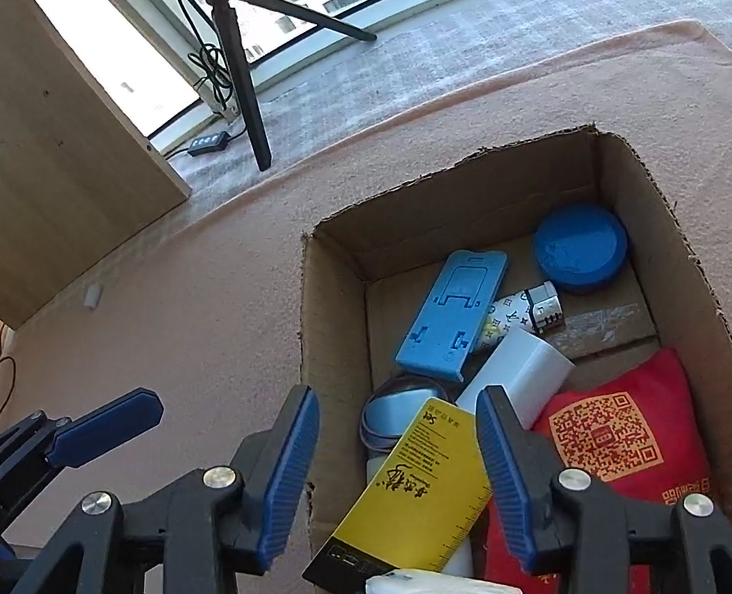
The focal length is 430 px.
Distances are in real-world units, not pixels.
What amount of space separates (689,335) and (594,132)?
10.3cm

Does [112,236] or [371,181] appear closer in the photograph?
[371,181]

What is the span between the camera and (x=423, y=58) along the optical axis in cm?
36.2

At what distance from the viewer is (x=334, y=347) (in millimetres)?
216

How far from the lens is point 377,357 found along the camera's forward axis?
0.243 meters

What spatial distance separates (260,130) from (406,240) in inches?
8.70

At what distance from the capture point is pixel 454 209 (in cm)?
21.9

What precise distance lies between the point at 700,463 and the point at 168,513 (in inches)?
6.69

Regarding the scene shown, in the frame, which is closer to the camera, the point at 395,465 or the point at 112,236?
the point at 395,465

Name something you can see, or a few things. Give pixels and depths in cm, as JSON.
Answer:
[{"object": "red fabric pouch", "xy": [623, 437], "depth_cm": 12.8}, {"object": "box", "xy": [707, 291], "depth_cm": 12.0}, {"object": "glossy blue lid", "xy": [582, 249], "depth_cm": 19.4}, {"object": "smooth blue plastic phone stand", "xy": [453, 315], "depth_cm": 21.1}]

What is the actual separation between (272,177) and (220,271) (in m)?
0.095

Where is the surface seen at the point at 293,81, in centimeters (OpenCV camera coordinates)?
(-8.8, -25.0, 45.1)

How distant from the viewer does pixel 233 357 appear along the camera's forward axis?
305mm

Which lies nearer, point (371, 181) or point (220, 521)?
point (220, 521)

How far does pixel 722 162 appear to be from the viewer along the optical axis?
0.187m

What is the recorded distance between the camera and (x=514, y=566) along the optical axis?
126mm

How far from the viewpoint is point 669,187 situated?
20.2 centimetres

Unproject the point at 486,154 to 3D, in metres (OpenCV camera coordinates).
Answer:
(0.057, -0.068, 0.189)
